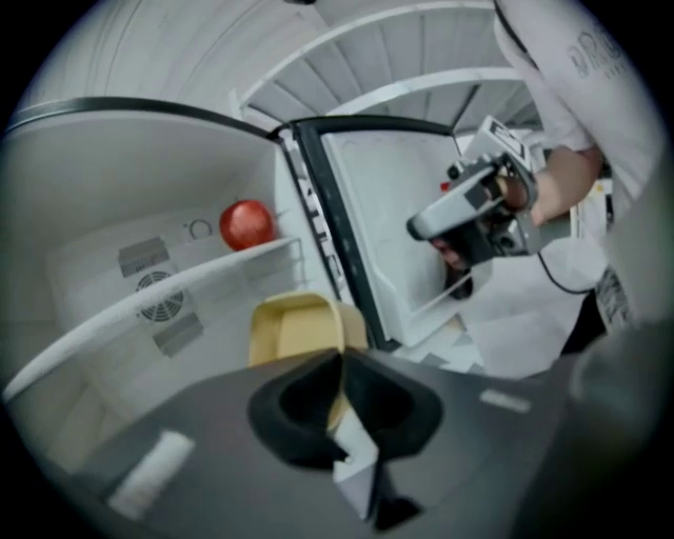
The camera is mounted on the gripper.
Prompt: Which of the container or pixel x=278, y=154 is the shorter distance from the camera?
Response: The container is closer to the camera.

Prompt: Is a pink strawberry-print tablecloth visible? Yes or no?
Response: no

